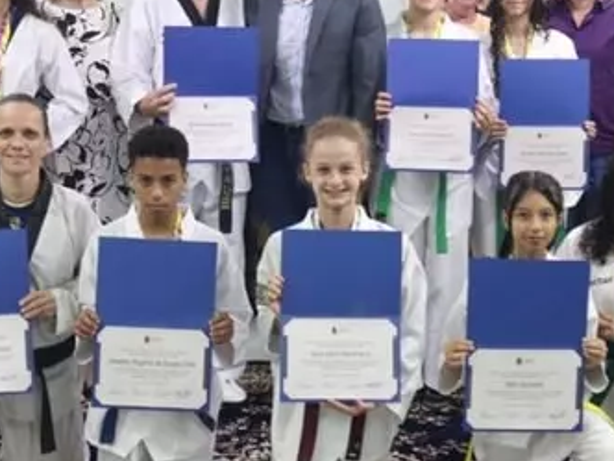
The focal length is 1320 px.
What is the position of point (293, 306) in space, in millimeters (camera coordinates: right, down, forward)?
(-31, 174, 3043)

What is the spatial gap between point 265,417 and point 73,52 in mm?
1325

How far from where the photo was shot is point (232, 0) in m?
4.26

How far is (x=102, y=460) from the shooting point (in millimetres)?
3288

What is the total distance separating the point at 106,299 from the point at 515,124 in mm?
1522

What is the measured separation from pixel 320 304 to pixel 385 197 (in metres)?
1.14

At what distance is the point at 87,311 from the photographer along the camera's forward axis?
3119 millimetres

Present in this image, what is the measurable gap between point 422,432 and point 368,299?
3.79 feet

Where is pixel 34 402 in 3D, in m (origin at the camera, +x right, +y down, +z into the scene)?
(-0.68, 0.43, 3.30)

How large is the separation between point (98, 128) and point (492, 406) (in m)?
1.93

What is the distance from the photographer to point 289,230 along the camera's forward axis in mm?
3101

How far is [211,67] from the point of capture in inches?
156

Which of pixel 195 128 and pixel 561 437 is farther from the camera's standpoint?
pixel 195 128

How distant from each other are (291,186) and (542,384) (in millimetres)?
1553

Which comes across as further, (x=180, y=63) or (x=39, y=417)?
(x=180, y=63)

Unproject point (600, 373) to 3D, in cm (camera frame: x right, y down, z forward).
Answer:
(70, 34, 315)

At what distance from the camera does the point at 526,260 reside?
9.97ft

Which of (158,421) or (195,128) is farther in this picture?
(195,128)

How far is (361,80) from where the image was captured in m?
4.18

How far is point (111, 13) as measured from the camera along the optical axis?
4.39 m

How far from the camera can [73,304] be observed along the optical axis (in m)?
3.28
